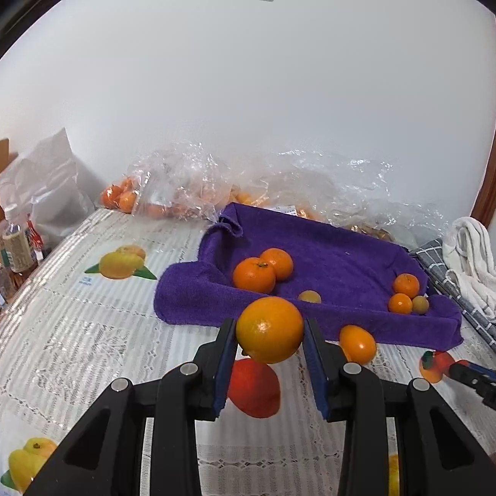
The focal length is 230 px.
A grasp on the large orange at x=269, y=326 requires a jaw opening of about 1.3 inches.
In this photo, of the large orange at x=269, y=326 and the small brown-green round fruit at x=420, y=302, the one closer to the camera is the large orange.
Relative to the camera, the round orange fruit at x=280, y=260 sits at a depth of 10.3 inches.
